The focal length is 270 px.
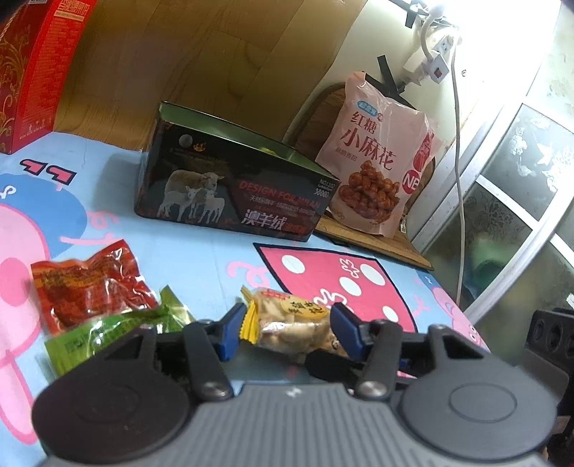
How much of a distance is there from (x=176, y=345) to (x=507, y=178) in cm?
70.0

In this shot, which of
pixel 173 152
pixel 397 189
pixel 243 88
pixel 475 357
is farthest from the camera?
pixel 397 189

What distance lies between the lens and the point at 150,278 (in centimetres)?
15.9

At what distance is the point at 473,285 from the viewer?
525 mm

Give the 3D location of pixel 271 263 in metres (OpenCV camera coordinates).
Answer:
(-0.021, 0.016, 0.247)

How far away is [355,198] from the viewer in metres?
0.409

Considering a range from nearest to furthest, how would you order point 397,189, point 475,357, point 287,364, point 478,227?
point 475,357, point 287,364, point 397,189, point 478,227

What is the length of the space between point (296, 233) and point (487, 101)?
627mm

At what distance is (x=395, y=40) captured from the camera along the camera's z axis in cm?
34.7

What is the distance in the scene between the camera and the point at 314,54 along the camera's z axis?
1.025 ft

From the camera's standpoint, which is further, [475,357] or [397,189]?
[397,189]

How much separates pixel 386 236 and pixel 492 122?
0.443 m

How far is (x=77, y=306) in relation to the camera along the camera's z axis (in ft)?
0.327

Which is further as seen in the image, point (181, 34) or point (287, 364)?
point (181, 34)

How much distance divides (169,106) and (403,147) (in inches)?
13.96

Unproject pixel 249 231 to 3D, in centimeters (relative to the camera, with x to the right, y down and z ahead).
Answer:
(-4.5, -1.6, 26.9)

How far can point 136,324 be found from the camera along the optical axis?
0.362ft

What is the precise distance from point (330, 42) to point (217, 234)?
318 mm

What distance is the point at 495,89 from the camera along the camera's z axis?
44.8 cm

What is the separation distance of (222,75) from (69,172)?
238 millimetres

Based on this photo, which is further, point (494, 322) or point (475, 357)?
point (494, 322)

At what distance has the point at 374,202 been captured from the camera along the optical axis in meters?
0.415

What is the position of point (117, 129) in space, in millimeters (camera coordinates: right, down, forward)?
(-250, -167, 291)
